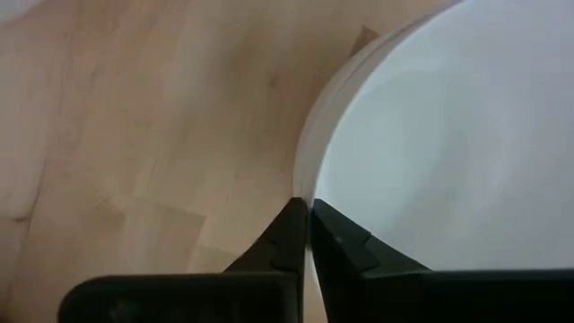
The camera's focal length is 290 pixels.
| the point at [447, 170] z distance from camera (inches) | 6.6 |
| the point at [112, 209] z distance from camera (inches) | 6.4 |
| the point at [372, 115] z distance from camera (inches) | 5.9 |
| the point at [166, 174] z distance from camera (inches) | 6.4 |
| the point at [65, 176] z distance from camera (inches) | 6.0 |
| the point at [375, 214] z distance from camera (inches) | 6.6 |
